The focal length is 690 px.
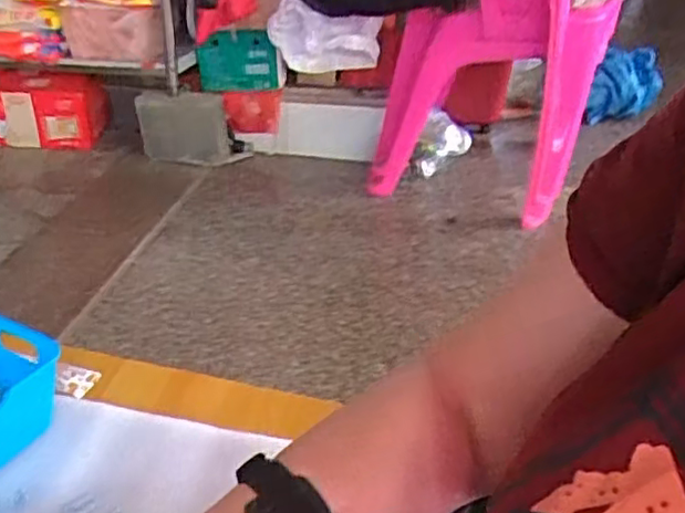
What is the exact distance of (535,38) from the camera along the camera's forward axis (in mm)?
1748

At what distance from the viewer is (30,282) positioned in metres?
1.521

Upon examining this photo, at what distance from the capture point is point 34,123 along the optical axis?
2325 mm

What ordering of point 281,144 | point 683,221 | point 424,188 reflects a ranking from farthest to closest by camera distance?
point 281,144, point 424,188, point 683,221

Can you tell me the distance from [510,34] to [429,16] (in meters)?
0.214

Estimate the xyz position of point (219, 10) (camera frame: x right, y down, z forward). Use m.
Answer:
(-0.359, -0.695, 2.007)

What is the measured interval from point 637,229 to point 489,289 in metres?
1.366

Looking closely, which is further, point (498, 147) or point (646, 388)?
point (498, 147)

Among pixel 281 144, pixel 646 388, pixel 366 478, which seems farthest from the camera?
pixel 281 144

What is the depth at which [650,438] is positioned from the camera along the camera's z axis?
21.2 cm

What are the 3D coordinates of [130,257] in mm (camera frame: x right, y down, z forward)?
(-537, 1, 1688)

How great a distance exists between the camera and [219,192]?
2.039 meters

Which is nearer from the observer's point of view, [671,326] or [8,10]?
[671,326]

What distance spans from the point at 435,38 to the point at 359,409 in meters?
1.517

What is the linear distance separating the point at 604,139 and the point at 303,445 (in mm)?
2296

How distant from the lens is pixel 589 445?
0.229 m

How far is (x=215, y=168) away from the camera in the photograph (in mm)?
2178

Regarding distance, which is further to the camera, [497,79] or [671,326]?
[497,79]

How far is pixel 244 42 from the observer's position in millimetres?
2054

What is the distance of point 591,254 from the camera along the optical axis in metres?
0.290

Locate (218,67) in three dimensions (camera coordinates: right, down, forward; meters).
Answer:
(-0.391, -0.576, 2.155)

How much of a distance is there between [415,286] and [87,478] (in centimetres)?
120.4

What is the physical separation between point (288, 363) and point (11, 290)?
67.5 centimetres
